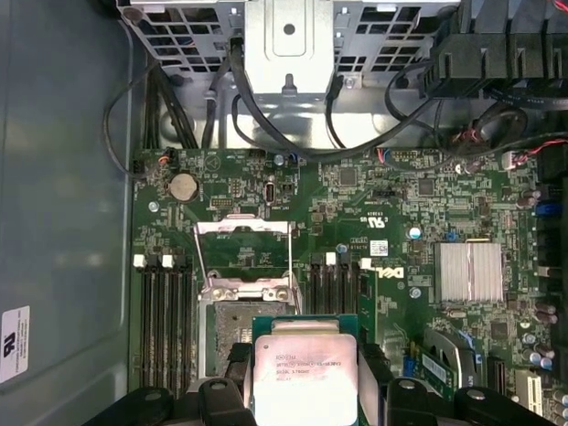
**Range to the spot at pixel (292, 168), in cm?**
27.3 centimetres

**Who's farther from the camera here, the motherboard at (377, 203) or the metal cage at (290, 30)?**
the motherboard

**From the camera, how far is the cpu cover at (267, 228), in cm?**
26.5 centimetres

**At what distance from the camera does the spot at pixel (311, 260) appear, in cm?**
26.7 centimetres

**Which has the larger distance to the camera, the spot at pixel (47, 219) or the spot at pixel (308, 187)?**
the spot at pixel (308, 187)

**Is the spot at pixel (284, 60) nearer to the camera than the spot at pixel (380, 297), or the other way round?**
the spot at pixel (284, 60)

